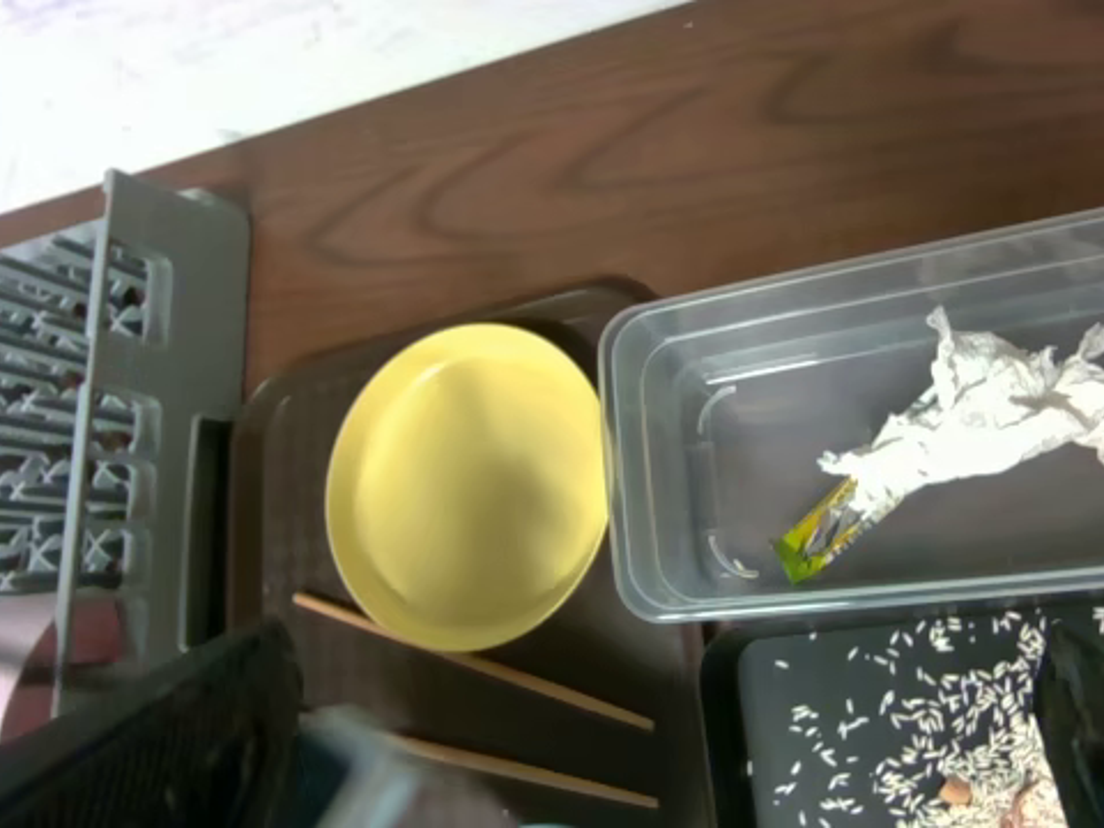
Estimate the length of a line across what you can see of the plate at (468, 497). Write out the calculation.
Real size ≈ 18.6 cm
Opposite edges: (465, 325), (465, 649)
Apparent size = 649 − 325 = 324 px
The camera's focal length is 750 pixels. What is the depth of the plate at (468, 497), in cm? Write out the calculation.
Distance from the camera = focal length × real size ÷ apparent size = 750 × 18.6 ÷ 324 = 43.1 cm
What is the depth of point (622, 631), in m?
0.40
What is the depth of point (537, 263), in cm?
46.4
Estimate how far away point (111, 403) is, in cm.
44.1
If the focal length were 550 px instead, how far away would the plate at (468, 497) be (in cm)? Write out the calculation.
Distance from the camera = focal length × real size ÷ apparent size = 550 × 18.6 ÷ 324 = 31.6 cm
